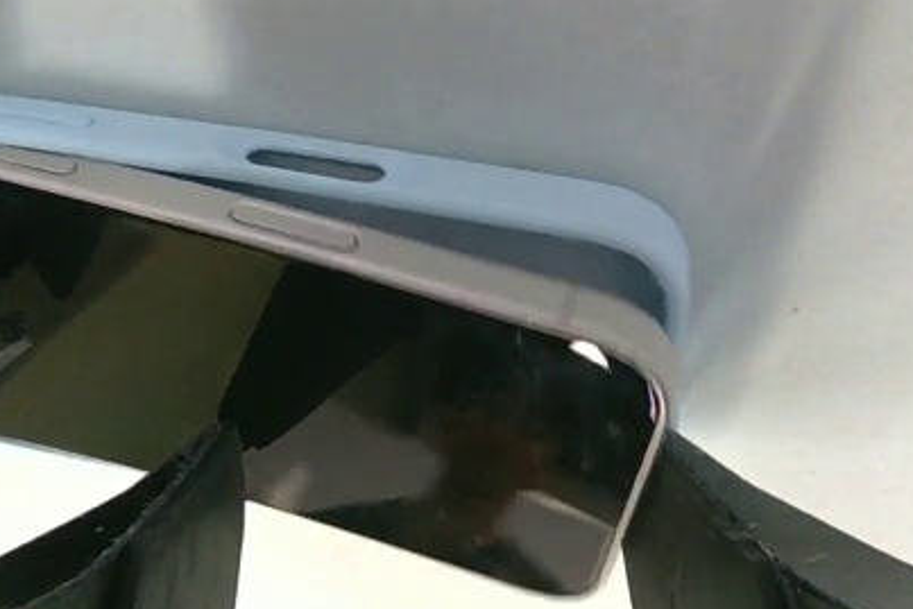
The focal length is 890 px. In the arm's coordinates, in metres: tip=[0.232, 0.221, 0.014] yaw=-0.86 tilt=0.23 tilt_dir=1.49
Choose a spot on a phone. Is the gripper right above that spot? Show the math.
Phone: at (451, 406)
Spot straight below the gripper: (438, 431)
Offset right in the picture: about 0.004 m
Offset up in the picture: about 0.017 m
Picture right, in the arm's axes = (cos(yaw), sin(yaw)) = (cos(-0.86), sin(-0.86)) = (0.652, -0.758)
Picture up, in the arm's axes = (-sin(yaw), cos(yaw)) = (0.758, 0.652)
Move = offset right * picture right + offset up * picture up = 0.004 * (0.652, -0.758) + 0.017 * (0.758, 0.652) = (0.015, 0.008) m
Goal = tip + move = (0.232, 0.221) + (0.015, 0.008) = (0.247, 0.229) m
Length of the move = sqrt(0.015^2 + 0.008^2) = 0.017 m
Lined up (within 0.02 m)? 0.017 < 0.02, so yes
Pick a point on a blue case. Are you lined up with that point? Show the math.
Blue case: at (574, 229)
Spot straight below the gripper: (438, 431)
Offset right in the picture: about 0.019 m
Offset up in the picture: about 0.044 m
Picture right, in the arm's axes = (cos(yaw), sin(yaw)) = (cos(-0.86), sin(-0.86)) = (0.652, -0.758)
Picture up, in the arm's axes = (-sin(yaw), cos(yaw)) = (0.758, 0.652)
Move = offset right * picture right + offset up * picture up = 0.019 * (0.652, -0.758) + 0.044 * (0.758, 0.652) = (0.046, 0.014) m
Goal = tip + move = (0.232, 0.221) + (0.046, 0.014) = (0.278, 0.235) m
Length of the move = sqrt(0.046^2 + 0.014^2) = 0.048 m
Lined up (within 0.02 m)? 0.048 >= 0.02, so no
